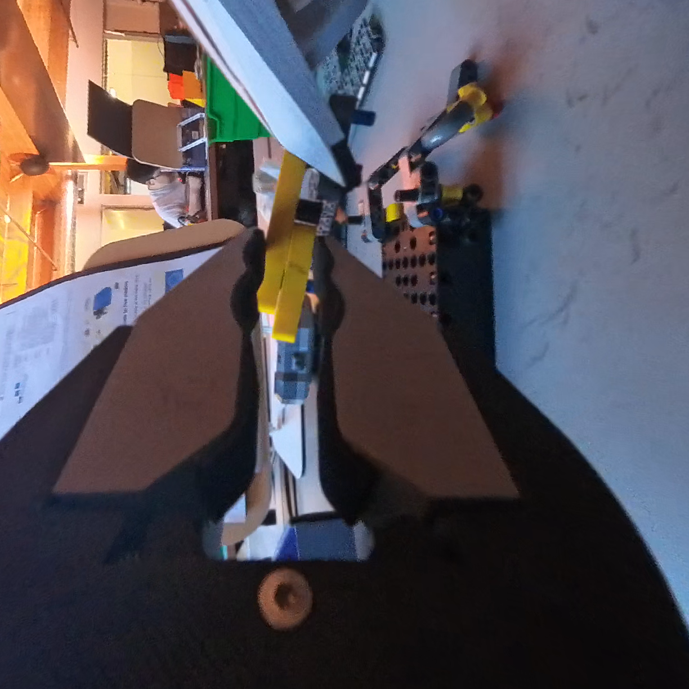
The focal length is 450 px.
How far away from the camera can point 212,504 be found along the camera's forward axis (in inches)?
2.93

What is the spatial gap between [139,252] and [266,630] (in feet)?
1.79

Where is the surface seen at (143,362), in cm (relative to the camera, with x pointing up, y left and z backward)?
(-0.3, 3.8, -8.3)

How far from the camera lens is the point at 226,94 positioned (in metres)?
0.39

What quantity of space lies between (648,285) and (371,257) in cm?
19.0

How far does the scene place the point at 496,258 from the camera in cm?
18.6

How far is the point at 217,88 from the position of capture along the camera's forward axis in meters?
0.38

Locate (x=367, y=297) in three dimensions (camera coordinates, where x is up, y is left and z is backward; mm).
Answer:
(12, -5, -104)

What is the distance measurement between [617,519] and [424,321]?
0.04 meters

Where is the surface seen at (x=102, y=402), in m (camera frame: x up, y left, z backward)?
(-0.010, 0.042, -0.075)

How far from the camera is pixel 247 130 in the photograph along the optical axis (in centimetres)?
42.4

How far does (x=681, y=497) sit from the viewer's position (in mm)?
131

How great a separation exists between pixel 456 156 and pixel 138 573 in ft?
0.66

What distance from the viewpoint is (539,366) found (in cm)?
17.0

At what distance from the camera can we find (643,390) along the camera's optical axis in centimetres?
13.6

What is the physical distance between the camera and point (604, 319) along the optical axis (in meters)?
0.14
